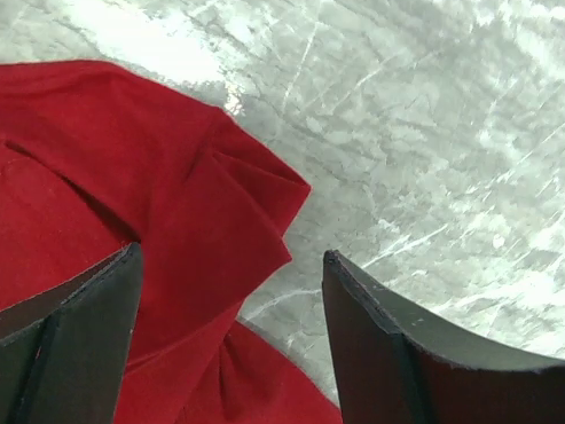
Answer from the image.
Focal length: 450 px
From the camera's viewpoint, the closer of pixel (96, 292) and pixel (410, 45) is pixel (96, 292).
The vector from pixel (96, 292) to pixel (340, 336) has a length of 6.5 centimetres.
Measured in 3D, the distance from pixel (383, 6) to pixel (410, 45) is 2.3 centimetres.
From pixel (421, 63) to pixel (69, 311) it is 20.3 centimetres.
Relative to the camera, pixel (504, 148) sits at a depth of 24.8 centimetres.
